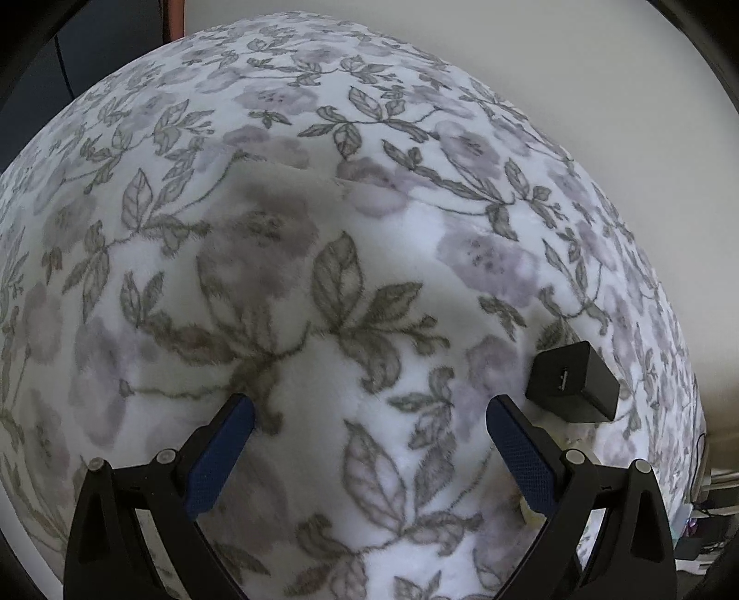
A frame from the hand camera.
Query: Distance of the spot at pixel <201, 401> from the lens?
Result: 10.5 centimetres
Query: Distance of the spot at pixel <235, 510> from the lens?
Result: 9.3 centimetres
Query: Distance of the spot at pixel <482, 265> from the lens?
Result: 15.6 centimetres
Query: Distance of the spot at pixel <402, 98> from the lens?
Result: 20.4 centimetres
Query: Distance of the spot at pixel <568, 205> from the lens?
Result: 21.1 centimetres
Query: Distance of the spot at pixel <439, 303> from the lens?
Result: 14.4 centimetres
